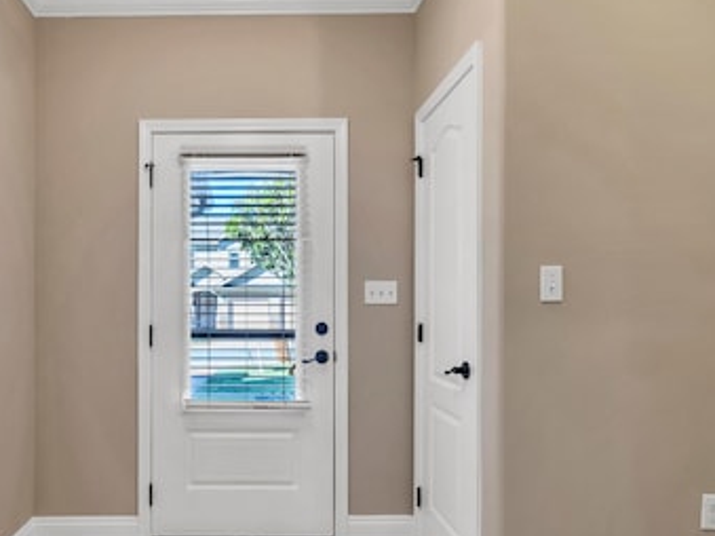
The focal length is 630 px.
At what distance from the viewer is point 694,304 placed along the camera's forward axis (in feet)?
7.37

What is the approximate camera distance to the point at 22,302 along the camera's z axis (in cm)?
272

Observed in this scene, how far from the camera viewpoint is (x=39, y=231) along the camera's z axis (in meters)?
2.90

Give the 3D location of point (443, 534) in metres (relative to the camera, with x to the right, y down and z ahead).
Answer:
(0.35, 1.12, 2.67)

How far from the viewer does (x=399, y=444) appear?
3095mm

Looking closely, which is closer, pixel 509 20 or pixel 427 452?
pixel 509 20

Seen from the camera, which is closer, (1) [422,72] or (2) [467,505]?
(2) [467,505]

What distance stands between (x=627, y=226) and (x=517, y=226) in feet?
1.18

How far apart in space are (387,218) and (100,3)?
172 centimetres

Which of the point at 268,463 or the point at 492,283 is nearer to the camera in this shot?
the point at 492,283

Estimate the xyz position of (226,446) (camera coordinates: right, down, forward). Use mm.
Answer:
(-646, 871, 2979)

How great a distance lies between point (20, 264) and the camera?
2711mm

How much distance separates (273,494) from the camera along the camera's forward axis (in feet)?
9.83

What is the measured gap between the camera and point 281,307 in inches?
119

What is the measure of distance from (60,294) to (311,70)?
5.34 feet

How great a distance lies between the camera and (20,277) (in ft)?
8.89

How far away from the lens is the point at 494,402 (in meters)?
2.15

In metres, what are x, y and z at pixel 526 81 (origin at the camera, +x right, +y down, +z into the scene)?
(0.52, -0.59, 2.18)

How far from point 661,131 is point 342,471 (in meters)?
1.93

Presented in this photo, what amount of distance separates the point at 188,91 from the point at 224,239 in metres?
0.74

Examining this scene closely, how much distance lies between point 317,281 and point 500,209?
1.15 metres
